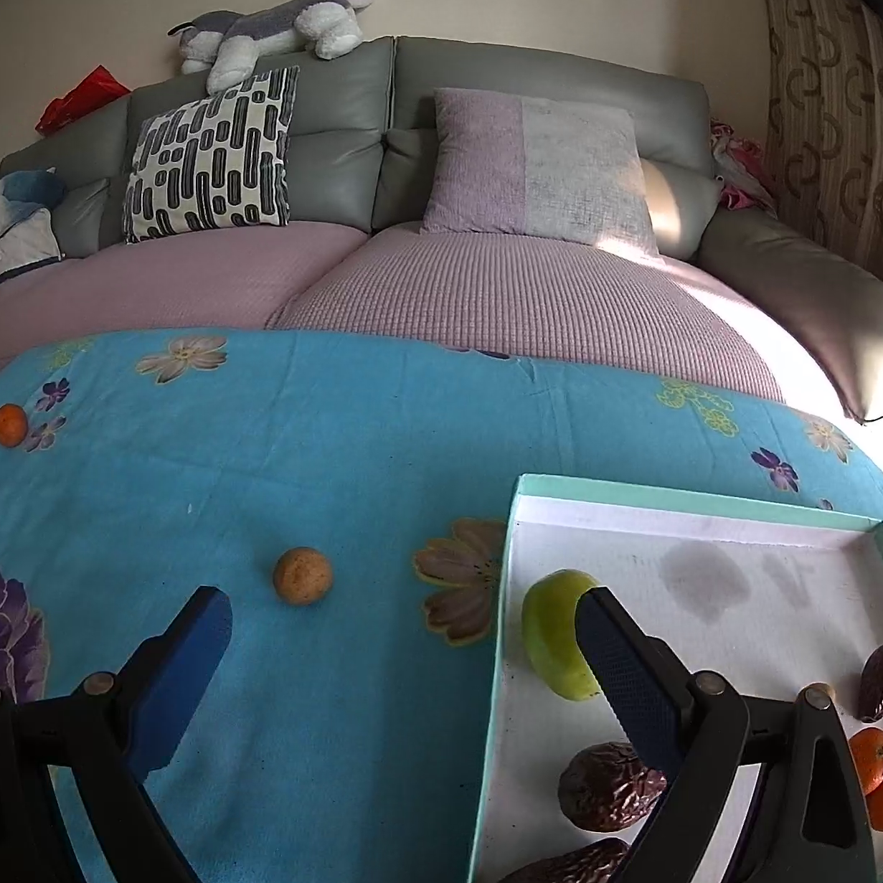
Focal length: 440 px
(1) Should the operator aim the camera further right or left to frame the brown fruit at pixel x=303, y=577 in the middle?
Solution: Left
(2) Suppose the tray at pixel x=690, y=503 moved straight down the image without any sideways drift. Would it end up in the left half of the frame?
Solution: No
